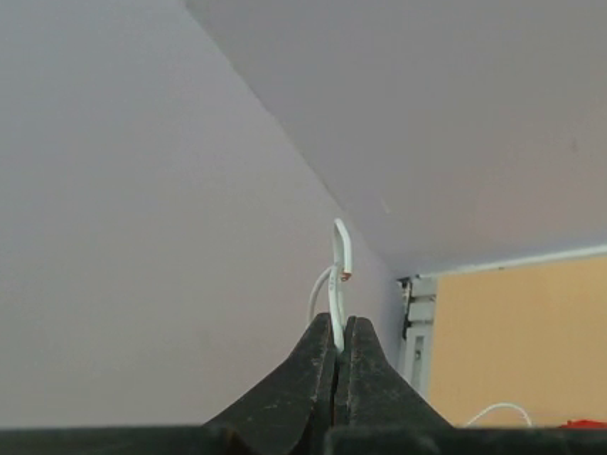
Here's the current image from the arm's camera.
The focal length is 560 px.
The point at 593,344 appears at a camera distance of 0.436 m.
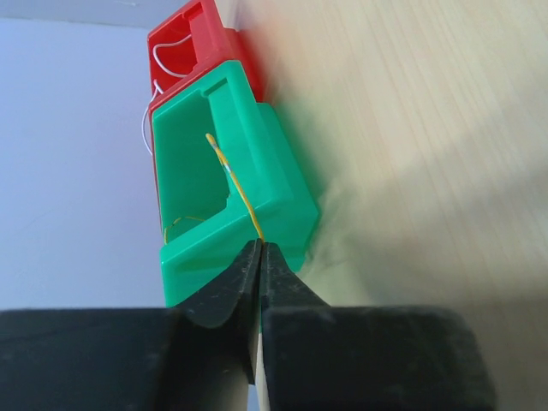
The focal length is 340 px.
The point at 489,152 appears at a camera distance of 0.081 m.
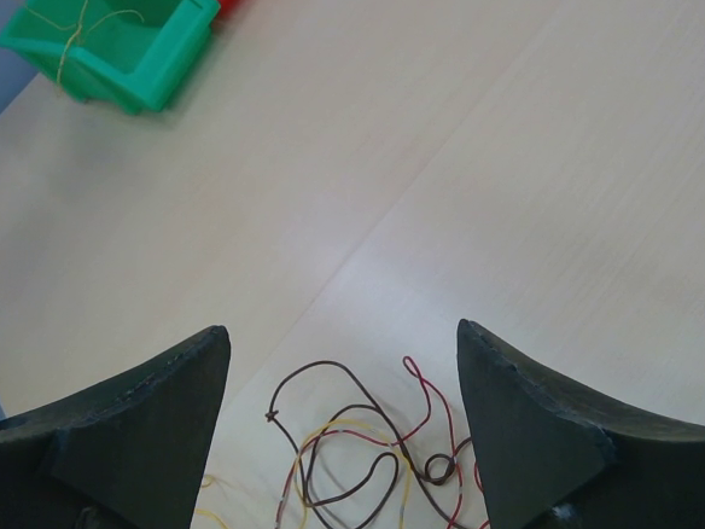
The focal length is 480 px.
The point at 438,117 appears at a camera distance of 0.333 m.
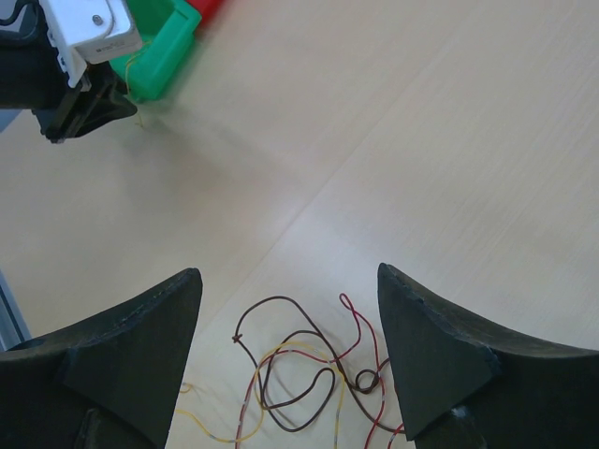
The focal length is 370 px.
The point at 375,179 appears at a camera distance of 0.301 m.
